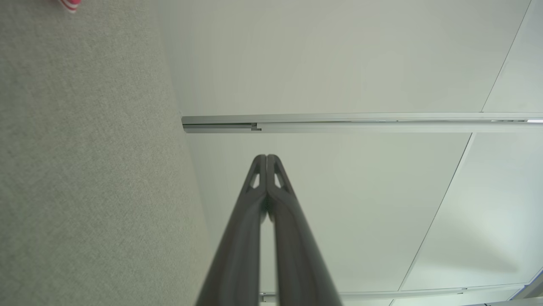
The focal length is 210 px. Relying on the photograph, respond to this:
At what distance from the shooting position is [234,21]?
548mm

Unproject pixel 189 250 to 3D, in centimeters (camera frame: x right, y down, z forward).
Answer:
(-14.4, 18.2, 36.3)

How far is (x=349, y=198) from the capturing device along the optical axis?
821mm

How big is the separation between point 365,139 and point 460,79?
1.048 feet

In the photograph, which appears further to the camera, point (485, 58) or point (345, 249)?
point (345, 249)

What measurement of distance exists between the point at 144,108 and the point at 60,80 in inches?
4.00

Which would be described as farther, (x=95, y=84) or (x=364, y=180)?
(x=364, y=180)

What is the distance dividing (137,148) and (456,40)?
0.795 m

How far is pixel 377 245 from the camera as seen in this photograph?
3.024 ft

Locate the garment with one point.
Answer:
(67, 4)

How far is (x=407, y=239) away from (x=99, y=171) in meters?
1.112

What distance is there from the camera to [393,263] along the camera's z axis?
0.974m

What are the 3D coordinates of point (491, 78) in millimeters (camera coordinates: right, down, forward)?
(668, -208, 596)

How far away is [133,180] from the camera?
22.1 centimetres

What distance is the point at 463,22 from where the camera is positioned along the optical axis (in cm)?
53.0

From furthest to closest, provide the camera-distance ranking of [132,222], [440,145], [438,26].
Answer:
[440,145]
[438,26]
[132,222]

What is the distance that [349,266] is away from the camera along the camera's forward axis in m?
0.987

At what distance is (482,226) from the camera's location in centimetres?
84.7
